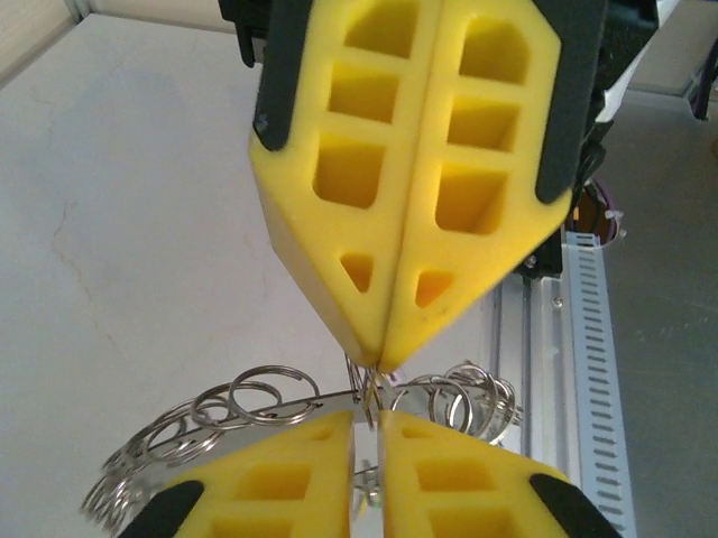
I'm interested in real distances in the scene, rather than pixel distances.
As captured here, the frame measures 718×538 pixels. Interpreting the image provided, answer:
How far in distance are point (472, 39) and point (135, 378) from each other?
1.367 feet

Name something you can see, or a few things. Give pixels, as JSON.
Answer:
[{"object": "keyring", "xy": [294, 399]}]

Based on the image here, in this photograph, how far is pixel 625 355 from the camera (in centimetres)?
42.2

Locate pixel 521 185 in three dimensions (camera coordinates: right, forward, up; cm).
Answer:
(2.5, 6.8, 1.3)

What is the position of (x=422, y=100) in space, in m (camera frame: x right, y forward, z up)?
(0.010, 0.068, 0.026)

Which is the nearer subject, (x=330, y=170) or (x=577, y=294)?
(x=330, y=170)

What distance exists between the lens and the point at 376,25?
71 mm

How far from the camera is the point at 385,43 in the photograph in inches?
2.88

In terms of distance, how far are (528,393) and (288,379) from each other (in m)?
0.218

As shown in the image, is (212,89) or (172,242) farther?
(212,89)

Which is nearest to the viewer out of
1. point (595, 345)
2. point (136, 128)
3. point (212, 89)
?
point (595, 345)

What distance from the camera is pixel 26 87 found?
63.4 centimetres

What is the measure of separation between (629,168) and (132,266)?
0.617m

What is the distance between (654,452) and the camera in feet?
1.222

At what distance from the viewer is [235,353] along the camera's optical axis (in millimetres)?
413

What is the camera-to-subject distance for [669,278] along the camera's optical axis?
475 mm

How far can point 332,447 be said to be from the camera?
75 millimetres

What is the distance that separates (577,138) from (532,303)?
415mm
